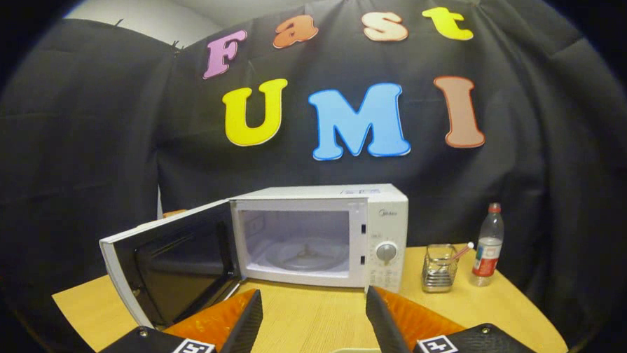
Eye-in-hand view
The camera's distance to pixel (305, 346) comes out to 267 millimetres.
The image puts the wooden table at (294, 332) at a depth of 307 millimetres.
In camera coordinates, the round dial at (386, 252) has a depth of 389 millimetres.
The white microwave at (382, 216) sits 391 millimetres from the camera.
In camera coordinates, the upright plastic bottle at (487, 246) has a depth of 360 millimetres.
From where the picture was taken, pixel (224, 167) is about 906 millimetres away.
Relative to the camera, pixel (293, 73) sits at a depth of 835 millimetres.
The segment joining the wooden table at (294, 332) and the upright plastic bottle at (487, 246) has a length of 435 millimetres.
